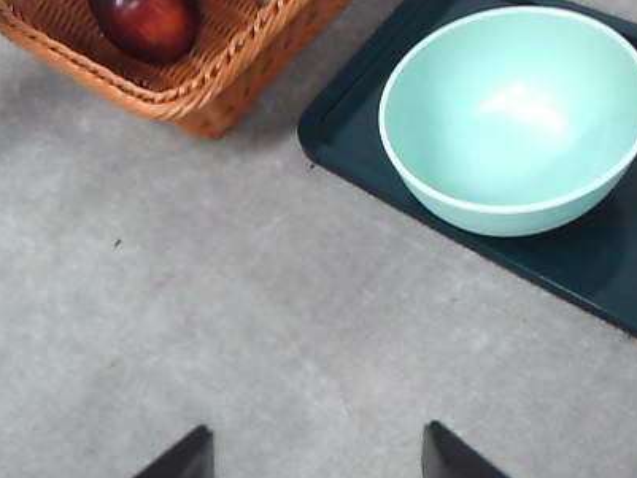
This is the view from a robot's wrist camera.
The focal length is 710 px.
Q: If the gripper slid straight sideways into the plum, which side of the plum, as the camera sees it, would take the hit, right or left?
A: right
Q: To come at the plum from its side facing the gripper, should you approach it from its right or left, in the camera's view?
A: right
